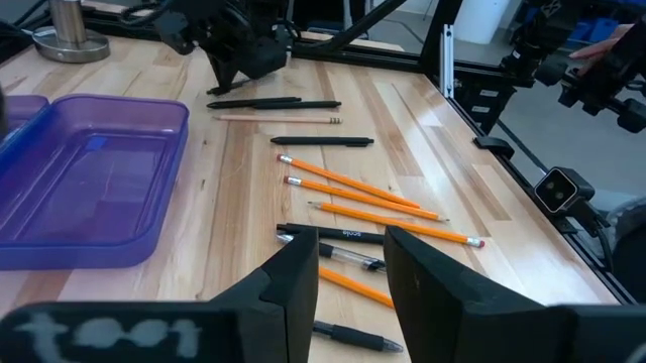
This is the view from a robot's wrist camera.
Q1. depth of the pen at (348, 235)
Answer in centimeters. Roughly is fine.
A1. Approx. 32 centimeters

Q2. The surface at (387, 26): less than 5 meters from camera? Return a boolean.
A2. True

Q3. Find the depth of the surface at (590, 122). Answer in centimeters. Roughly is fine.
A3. Approx. 292 centimeters

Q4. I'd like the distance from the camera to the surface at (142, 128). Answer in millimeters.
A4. Approx. 383 millimeters

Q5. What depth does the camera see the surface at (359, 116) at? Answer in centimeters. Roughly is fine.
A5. Approx. 52 centimeters

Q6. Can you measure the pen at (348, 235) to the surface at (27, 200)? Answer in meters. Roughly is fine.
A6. Approx. 0.29 meters

